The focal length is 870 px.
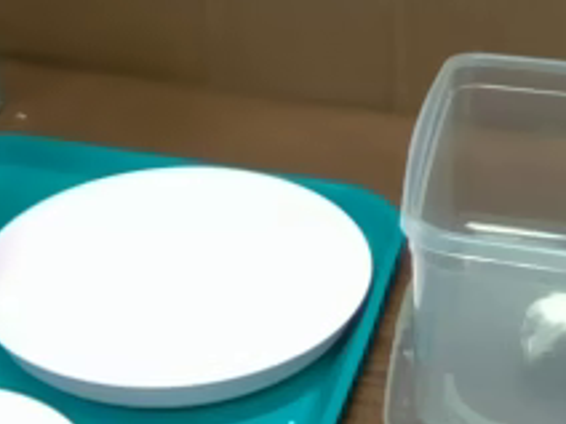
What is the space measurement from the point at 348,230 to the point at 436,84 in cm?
9.1

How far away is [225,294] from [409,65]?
27.1cm

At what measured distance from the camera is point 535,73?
1.394 feet

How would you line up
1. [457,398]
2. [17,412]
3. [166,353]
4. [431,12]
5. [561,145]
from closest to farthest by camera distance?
[17,412]
[457,398]
[166,353]
[561,145]
[431,12]

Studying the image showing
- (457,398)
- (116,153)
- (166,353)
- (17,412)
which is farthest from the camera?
(116,153)

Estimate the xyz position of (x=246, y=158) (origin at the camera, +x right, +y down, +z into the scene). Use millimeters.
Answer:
(-22, -36, 576)

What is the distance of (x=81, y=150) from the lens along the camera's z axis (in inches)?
21.54

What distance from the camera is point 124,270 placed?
44.6cm

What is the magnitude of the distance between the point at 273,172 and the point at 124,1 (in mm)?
217

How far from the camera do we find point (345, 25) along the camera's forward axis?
2.043 feet

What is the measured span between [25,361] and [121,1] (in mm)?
382

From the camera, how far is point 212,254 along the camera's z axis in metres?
0.457

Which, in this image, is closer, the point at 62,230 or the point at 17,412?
the point at 17,412

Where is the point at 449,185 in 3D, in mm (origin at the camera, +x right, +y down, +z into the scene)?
(89, -14, 451)

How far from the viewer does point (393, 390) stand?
0.369m

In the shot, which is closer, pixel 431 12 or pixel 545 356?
pixel 545 356

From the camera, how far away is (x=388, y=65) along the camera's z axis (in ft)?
2.056

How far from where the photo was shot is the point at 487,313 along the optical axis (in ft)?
0.985

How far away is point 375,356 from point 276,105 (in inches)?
11.75

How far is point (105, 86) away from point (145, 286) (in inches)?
11.55

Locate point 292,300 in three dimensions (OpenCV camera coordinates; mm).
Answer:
(6, 41, 420)

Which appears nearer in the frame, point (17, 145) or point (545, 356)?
point (545, 356)

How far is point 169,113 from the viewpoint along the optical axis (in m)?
0.643
